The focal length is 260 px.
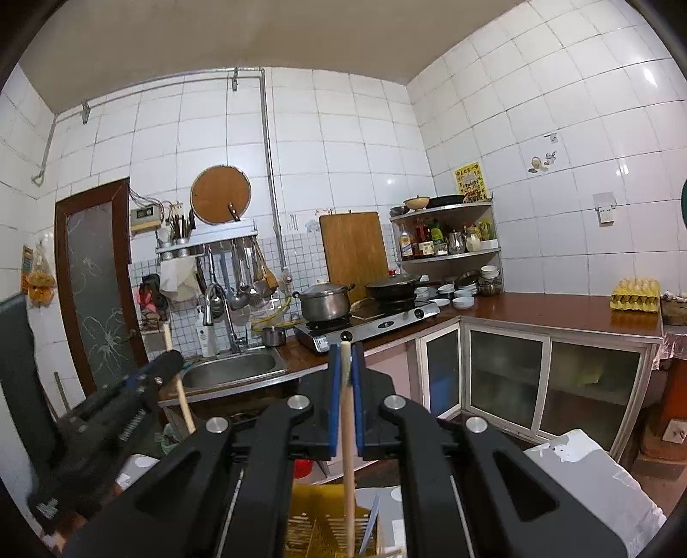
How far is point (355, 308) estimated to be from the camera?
1.55m

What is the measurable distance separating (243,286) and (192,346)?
482 millimetres

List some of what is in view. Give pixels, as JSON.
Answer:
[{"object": "yellow plastic basket", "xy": [318, 528]}]

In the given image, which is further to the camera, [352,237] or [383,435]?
[352,237]

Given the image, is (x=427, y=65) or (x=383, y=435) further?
(x=427, y=65)

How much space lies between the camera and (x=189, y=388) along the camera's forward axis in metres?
0.87

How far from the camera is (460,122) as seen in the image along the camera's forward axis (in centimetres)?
162.4

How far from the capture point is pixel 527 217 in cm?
136.3

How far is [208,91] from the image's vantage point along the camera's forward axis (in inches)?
50.99

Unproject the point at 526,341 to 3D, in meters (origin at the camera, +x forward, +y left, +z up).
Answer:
(0.993, -0.840, -0.275)

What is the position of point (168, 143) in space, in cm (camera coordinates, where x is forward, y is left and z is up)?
(122.2, 110.4, 87.3)

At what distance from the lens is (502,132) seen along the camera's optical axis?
1.34m

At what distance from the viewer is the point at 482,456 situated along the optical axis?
1.95 inches

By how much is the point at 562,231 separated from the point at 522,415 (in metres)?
1.07

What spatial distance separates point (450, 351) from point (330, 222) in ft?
3.48

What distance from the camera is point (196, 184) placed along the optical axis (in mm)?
1303

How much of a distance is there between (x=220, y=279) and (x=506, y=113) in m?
2.09

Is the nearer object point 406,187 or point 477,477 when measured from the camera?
point 477,477
